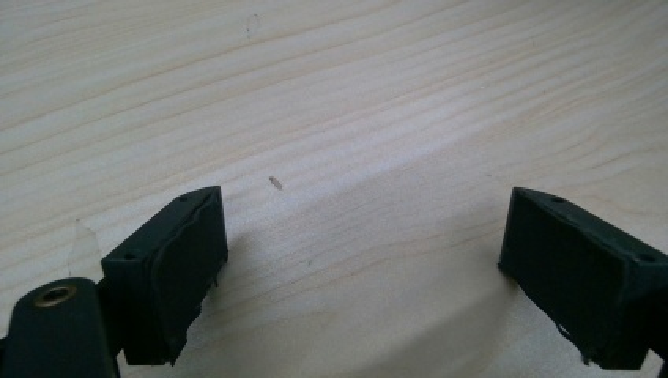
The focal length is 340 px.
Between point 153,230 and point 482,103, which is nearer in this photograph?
point 153,230

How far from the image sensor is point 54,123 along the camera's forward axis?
0.412 feet

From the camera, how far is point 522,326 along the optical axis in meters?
0.092

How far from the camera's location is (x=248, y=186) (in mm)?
112

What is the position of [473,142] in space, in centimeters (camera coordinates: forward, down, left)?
(12.0, -1.6, -5.0)

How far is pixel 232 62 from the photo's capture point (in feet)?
0.458

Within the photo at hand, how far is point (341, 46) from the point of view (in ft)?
0.471

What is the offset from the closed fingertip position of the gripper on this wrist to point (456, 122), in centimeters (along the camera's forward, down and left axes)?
(1.2, -3.1, -3.5)

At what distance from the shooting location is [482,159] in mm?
117

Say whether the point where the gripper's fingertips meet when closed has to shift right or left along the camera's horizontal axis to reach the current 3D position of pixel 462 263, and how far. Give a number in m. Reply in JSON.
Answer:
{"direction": "right", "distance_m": 0.028}

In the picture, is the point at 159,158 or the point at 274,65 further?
the point at 274,65

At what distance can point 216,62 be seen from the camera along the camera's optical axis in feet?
0.459

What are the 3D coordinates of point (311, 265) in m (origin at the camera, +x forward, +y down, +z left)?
(0.100, 0.023, 0.006)

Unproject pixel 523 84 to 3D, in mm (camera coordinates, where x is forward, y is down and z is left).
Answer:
(133, -41, -75)

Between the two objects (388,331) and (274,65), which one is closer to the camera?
(388,331)

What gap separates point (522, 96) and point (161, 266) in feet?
0.439

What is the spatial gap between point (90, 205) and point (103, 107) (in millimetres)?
42

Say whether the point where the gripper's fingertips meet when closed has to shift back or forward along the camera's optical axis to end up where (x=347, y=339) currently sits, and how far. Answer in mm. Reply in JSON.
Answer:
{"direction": "back", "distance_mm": 22}

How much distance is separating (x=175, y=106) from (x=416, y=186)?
3.69 inches

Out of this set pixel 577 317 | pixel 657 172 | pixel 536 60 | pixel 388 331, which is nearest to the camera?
pixel 577 317

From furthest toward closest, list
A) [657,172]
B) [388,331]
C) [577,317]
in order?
[657,172] > [388,331] > [577,317]

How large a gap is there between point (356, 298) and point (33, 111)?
138 mm

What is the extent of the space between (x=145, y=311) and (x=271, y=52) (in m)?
0.113

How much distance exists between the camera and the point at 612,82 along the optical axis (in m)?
0.133

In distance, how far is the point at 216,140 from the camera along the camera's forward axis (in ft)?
0.398

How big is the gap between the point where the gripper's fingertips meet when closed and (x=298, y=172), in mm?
25

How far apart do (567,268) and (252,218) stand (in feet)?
0.270
